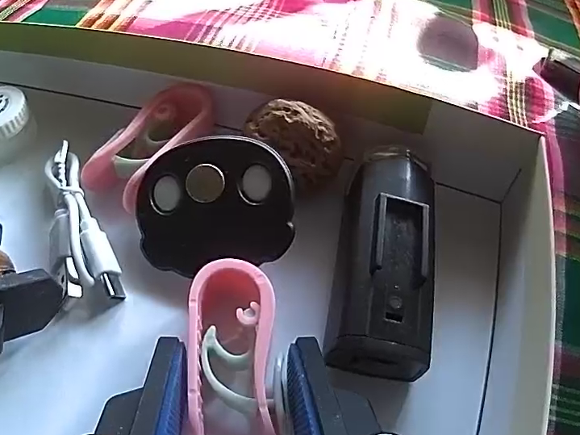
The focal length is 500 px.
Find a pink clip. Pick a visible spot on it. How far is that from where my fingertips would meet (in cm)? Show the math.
Where the fingertips would meet: at (235, 365), depth ≈ 12.9 cm
Pink clip: at (179, 115), depth ≈ 16.4 cm
Ahead = object depth - fingertip depth = 16.4 - 12.9 = 3.5 cm
Right of the fingertips ≈ -1.9 cm
Down from the fingertips ≈ -7.5 cm
Total distance = √(ahead² + right² + down²) = √(3.5² + (-1.9)² + (-7.5)²) = 8.5 cm
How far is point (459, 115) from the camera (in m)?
0.138
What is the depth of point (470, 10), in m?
0.240
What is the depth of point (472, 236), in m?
0.150
